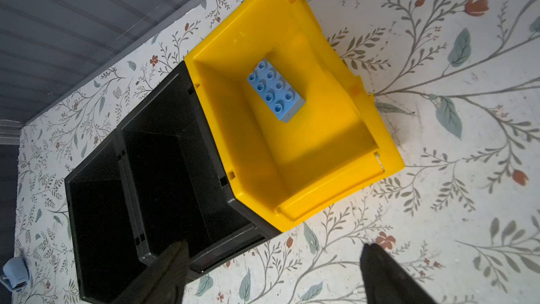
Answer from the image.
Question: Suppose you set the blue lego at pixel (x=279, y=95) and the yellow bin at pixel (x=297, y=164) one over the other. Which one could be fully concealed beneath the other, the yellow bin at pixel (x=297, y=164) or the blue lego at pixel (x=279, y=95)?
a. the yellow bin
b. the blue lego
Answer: b.

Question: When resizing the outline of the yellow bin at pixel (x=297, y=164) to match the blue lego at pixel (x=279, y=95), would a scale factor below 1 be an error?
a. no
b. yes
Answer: a.

